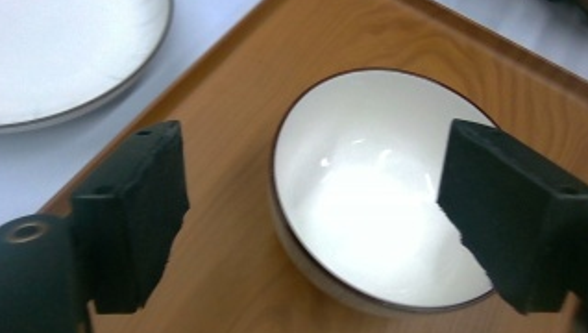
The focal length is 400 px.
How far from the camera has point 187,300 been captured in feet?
0.638

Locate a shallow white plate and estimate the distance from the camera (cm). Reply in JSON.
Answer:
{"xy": [13, 28], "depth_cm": 25.3}

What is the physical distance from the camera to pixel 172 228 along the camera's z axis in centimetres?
9.7

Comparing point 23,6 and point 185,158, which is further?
point 23,6

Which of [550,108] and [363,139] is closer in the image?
[363,139]

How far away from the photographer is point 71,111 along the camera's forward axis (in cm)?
20.3

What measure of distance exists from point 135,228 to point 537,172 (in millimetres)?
82

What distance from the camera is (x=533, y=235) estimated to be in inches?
3.17

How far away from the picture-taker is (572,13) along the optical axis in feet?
1.192

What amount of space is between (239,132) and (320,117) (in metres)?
0.065

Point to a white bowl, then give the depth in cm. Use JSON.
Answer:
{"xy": [376, 195], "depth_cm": 21.6}

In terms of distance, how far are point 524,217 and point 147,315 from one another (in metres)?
0.169

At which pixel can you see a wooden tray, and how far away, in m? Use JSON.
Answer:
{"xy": [376, 28], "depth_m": 0.309}

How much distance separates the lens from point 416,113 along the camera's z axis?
8.30 inches

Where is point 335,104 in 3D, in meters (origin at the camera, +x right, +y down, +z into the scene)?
(0.021, -0.031, 0.201)

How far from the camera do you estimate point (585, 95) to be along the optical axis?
0.304 meters

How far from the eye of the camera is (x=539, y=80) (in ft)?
1.017

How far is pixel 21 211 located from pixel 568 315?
0.298 m

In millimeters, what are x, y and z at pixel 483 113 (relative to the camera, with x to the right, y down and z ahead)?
(93, -26, 199)
